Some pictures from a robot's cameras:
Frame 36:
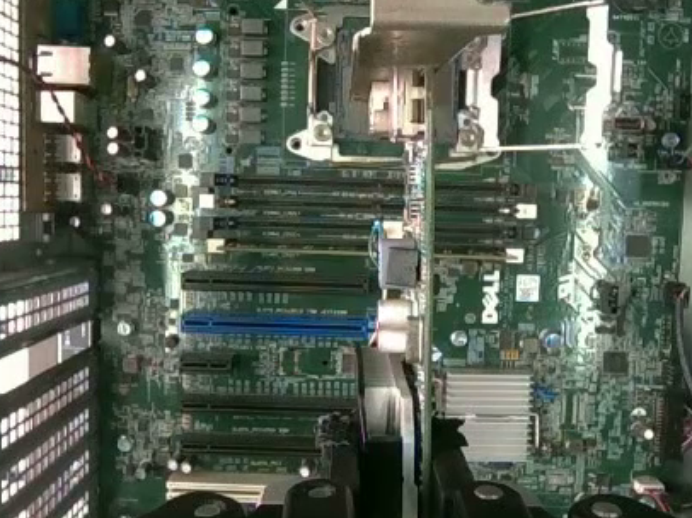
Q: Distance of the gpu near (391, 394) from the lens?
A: 14.4cm
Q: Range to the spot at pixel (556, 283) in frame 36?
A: 32.7cm
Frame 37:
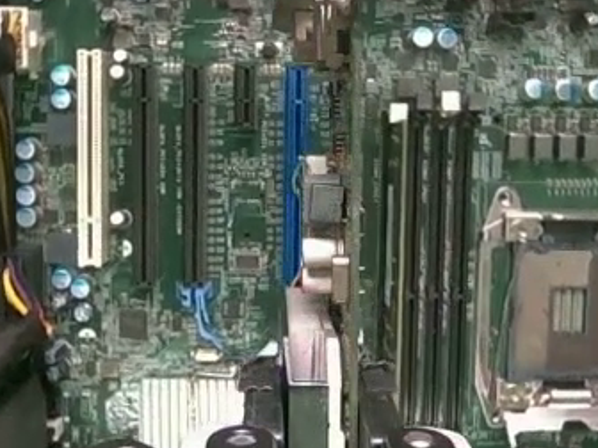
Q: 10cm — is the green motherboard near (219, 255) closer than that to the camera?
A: Nope
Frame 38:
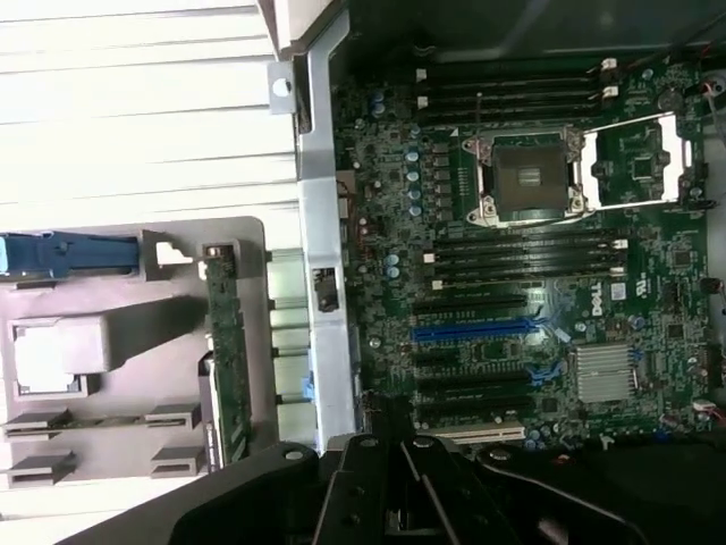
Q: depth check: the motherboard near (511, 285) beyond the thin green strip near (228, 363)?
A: Yep
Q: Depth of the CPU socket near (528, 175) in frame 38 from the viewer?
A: 34.6cm
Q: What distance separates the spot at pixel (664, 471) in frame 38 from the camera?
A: 31.4cm
